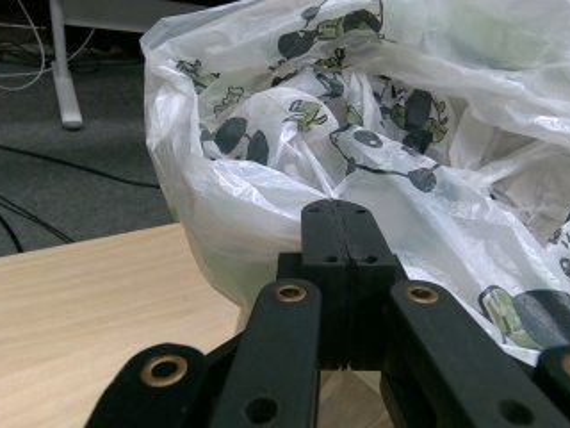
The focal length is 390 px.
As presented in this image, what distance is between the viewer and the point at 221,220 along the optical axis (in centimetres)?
12.4

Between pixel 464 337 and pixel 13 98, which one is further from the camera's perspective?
pixel 13 98

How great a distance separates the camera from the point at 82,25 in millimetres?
1634

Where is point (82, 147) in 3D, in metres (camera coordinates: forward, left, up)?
(1.464, 0.751, 0.249)

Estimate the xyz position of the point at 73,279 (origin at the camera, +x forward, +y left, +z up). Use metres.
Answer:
(0.372, 0.199, -0.061)

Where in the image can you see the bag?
(492,107)

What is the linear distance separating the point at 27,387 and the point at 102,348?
5.5 cm

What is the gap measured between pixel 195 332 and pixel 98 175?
46.95 inches

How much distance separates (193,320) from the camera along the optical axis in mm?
373

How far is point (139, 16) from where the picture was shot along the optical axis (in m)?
1.720

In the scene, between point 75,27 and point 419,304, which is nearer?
point 419,304

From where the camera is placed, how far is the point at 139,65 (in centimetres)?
203.9

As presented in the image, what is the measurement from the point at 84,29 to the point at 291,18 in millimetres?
1943

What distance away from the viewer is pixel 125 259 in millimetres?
404

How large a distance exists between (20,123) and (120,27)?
0.601m

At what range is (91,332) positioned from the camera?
0.340m

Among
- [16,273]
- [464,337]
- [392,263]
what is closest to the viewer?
[464,337]

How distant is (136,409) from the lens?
50mm
